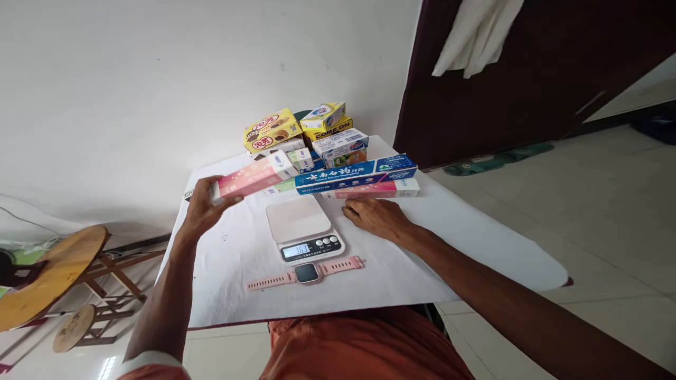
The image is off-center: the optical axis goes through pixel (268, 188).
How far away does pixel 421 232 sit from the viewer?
26.7cm

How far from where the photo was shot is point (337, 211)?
392 millimetres

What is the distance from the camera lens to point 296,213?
392mm

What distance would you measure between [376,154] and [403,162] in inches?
7.27

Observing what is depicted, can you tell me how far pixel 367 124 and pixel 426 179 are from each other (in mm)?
503

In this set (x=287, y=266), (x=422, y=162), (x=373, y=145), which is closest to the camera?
(x=287, y=266)

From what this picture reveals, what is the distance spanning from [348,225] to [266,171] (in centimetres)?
23.5

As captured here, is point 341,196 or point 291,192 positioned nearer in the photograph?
point 341,196

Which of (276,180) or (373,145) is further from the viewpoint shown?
(373,145)

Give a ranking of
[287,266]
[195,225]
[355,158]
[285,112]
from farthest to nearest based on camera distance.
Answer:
[285,112]
[355,158]
[287,266]
[195,225]

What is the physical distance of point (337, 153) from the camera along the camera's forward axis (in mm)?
366

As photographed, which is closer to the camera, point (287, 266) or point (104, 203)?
point (287, 266)

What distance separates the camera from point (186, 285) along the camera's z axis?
28.6 centimetres

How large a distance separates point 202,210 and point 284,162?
17.8 centimetres

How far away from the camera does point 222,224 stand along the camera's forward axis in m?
0.50

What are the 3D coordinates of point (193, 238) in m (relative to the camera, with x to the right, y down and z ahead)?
(-0.127, 0.112, 0.288)

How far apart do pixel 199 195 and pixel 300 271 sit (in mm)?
265

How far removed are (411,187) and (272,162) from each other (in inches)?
11.37

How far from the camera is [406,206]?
0.34 metres

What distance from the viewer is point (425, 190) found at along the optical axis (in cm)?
35.8

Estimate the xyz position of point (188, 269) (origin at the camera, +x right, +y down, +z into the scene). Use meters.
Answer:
(-0.136, 0.183, 0.289)

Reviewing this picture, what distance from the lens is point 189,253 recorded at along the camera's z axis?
290mm

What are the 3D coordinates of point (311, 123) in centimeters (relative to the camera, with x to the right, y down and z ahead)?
(9.5, -19.0, 37.6)
